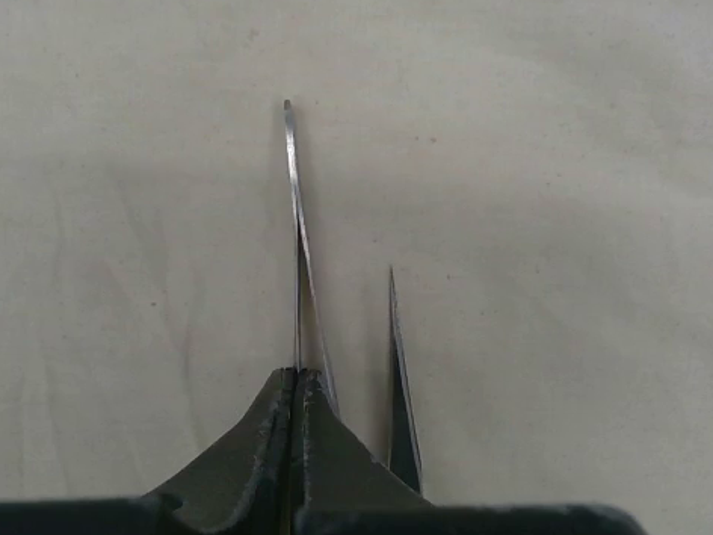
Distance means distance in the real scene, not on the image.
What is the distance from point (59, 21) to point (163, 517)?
13.7 centimetres

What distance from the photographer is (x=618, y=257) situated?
14.9cm

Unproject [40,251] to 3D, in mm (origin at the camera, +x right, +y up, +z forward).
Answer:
(-81, 4, 146)

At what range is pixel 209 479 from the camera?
79 millimetres

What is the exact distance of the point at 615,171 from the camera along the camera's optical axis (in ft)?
0.477

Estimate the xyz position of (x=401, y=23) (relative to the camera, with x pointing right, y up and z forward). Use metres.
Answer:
(0.010, 0.056, 0.138)

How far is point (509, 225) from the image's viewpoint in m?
0.147

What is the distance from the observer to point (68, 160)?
142 mm

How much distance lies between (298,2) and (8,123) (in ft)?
0.250

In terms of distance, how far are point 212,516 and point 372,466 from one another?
0.028m

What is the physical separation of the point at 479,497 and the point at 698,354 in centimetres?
6.9

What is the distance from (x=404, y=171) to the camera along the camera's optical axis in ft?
0.473

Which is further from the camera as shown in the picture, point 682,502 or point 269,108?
point 682,502

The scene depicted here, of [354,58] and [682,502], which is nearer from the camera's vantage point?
[354,58]

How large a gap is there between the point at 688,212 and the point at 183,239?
12.5cm

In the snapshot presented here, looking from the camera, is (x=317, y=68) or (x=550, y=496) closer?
(x=317, y=68)

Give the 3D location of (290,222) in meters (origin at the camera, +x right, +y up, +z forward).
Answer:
(-0.016, 0.011, 0.146)

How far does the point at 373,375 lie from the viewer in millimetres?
153

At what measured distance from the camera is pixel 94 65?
0.138m

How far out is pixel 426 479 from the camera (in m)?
0.159
